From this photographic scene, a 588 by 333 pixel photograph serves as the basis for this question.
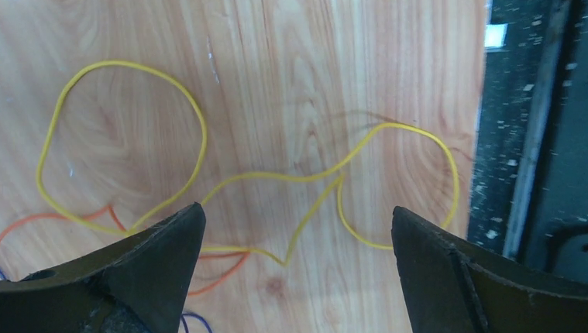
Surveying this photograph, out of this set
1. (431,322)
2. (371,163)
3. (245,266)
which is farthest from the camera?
(245,266)

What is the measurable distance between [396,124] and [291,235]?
8.2 centimetres

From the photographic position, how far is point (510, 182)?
19.2cm

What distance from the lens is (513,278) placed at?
7.3 cm

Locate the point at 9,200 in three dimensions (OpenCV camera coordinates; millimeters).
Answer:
(-144, 17, 169)

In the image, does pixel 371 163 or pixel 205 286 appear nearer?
pixel 371 163

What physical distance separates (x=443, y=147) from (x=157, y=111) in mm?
137

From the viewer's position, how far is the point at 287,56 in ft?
0.470

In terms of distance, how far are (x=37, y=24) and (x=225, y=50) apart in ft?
0.243

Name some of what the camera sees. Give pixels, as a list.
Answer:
- yellow wire (275, 176)
- orange wire (42, 217)

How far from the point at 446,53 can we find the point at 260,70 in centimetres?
8.1

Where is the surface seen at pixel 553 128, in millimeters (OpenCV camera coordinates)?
(129, -19, 162)

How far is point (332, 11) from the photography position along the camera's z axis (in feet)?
0.445

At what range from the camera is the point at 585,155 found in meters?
0.166

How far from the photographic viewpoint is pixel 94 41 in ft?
0.451

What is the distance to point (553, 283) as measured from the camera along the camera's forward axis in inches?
2.76

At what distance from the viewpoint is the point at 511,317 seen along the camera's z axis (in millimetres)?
65

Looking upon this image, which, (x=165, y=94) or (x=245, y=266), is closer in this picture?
(x=165, y=94)
